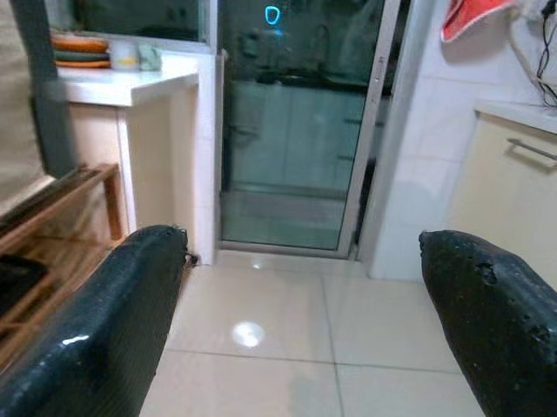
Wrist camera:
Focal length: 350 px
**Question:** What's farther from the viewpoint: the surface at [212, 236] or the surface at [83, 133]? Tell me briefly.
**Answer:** Farther: the surface at [212, 236]

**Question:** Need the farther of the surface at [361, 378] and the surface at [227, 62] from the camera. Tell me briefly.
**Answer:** Looks like the surface at [227, 62].

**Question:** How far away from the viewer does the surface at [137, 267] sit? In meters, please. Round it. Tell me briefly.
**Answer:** Approximately 0.07 metres.

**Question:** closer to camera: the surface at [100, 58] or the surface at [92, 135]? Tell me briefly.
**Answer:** The surface at [92, 135] is closer.

